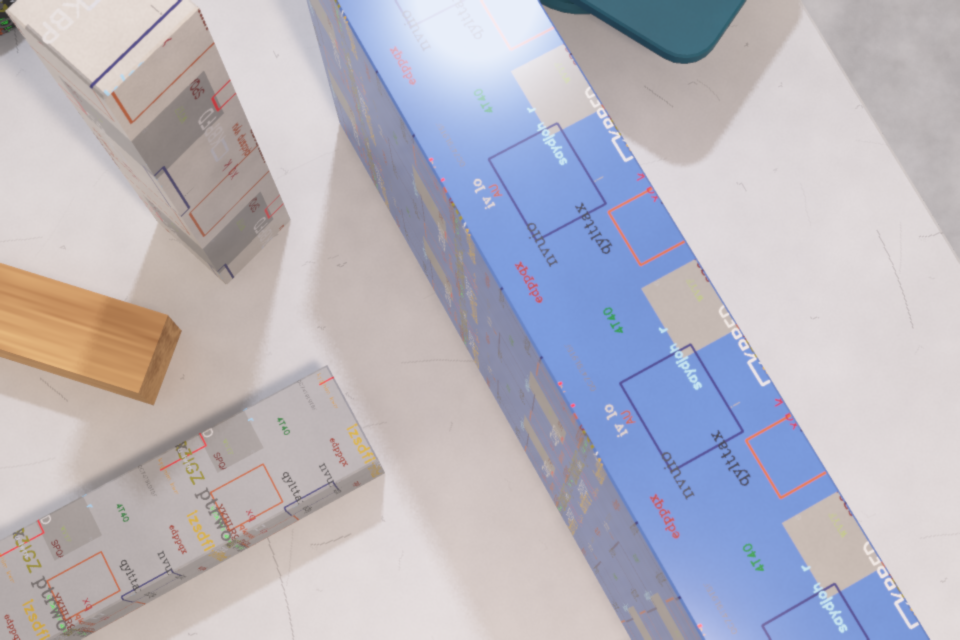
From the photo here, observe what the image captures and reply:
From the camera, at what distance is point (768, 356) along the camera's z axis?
62.9cm

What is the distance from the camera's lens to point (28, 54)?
26.19 inches

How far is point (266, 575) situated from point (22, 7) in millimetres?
265

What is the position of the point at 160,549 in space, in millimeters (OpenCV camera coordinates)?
(-125, 90, 574)

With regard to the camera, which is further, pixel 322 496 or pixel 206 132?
pixel 322 496

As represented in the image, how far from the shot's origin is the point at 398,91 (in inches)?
18.07

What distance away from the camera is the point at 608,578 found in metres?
0.56

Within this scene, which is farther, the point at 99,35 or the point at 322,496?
the point at 322,496

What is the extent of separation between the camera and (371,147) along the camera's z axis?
22.95 inches

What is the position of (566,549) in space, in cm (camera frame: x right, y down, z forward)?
(3.6, 9.5, 61.0)

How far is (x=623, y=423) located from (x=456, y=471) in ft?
0.64

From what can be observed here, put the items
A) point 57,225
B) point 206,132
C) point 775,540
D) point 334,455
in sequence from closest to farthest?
point 775,540 → point 206,132 → point 334,455 → point 57,225

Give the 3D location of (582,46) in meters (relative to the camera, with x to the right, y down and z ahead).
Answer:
(0.046, -0.123, 0.664)

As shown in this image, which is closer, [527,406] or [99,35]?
[99,35]

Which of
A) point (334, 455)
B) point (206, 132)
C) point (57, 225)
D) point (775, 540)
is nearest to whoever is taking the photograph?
point (775, 540)

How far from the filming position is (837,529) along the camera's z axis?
42.6 centimetres

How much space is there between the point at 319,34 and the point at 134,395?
0.17 meters

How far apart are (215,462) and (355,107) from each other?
150mm

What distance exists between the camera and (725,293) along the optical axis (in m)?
0.64

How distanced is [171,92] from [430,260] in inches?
6.01

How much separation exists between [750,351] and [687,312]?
2.2 centimetres

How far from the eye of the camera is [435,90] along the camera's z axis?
0.46 m

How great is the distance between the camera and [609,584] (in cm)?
57.2
